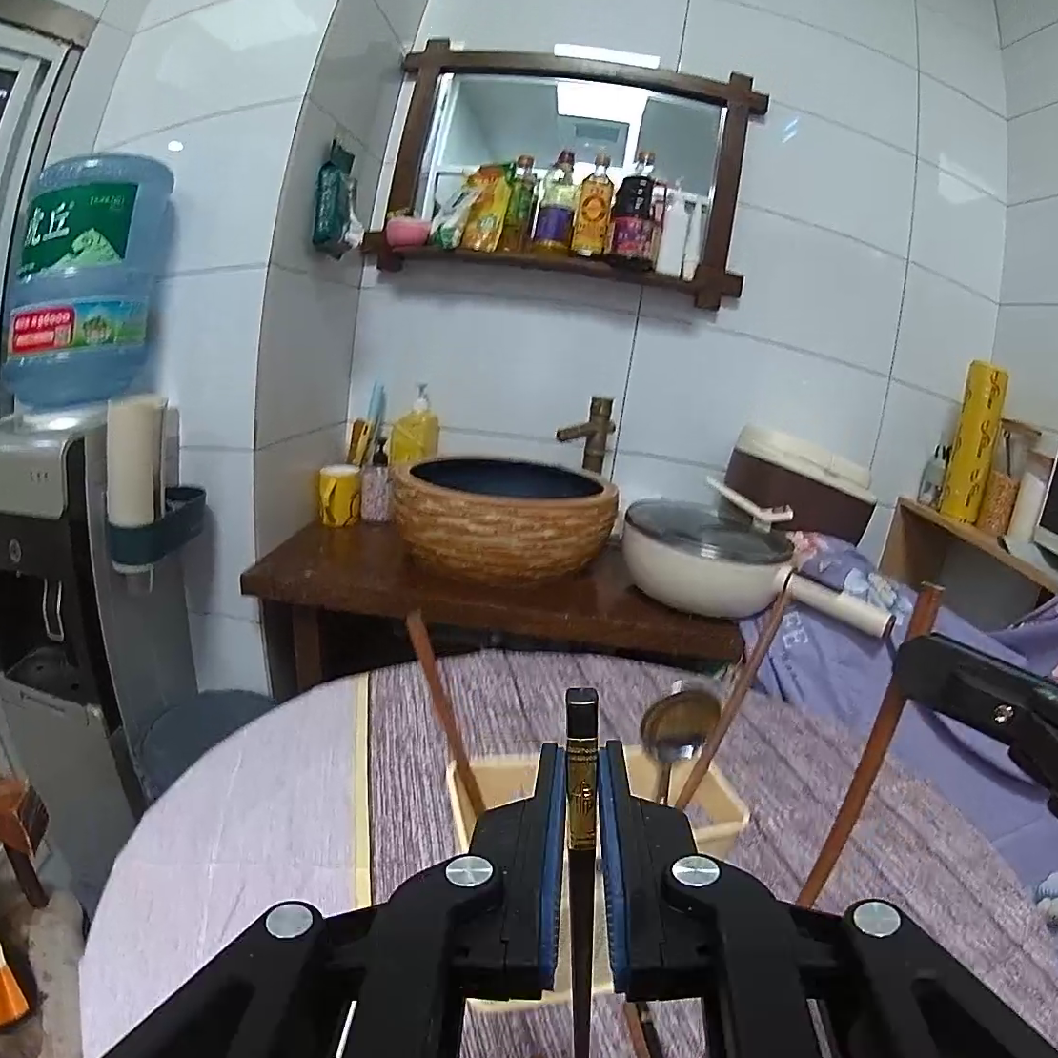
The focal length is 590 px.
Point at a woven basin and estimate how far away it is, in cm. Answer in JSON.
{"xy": [505, 530], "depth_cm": 82.6}
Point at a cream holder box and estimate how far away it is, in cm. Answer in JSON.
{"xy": [715, 811], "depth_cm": 29.6}
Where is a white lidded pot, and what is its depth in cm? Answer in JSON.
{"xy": [705, 559], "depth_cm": 82.4}
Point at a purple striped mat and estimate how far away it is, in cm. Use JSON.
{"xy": [920, 825], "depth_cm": 48.9}
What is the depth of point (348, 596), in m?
0.83
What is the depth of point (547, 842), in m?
0.09
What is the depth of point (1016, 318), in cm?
98.5
